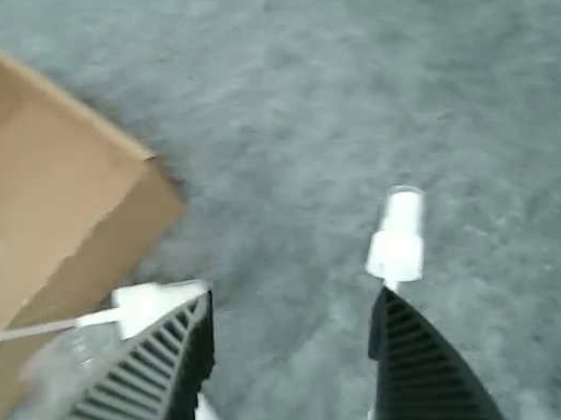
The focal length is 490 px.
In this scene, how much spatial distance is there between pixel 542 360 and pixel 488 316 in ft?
0.087

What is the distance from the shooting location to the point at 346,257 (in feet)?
0.788

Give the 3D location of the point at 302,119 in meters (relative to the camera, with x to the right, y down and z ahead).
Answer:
(0.013, -0.052, 0.282)

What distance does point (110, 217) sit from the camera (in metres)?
0.217

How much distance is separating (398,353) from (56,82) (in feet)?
1.027

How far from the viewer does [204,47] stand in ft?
1.049

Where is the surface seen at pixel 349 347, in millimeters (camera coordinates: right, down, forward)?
(31, 63, 221)

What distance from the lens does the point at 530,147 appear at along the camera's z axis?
0.251 metres

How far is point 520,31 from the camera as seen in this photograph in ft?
0.934

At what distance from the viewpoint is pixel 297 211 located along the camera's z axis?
10.06 inches

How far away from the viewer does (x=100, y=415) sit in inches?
3.14

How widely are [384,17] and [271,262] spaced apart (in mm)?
171

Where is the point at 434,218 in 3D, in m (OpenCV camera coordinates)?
(0.076, 0.004, 0.243)

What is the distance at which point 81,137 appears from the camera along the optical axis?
0.985ft

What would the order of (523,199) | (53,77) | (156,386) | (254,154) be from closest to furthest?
(156,386) < (523,199) < (254,154) < (53,77)

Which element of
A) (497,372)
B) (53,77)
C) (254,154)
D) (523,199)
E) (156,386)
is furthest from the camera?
(53,77)

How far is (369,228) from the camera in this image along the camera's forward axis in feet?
0.804

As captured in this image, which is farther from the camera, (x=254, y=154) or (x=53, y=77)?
(x=53, y=77)

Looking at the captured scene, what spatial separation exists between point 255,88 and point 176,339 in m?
0.221

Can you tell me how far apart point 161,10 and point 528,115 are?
0.245m

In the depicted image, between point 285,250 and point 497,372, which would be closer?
point 497,372

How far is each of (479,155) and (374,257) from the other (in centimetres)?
7.8

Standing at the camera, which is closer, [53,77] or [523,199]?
[523,199]
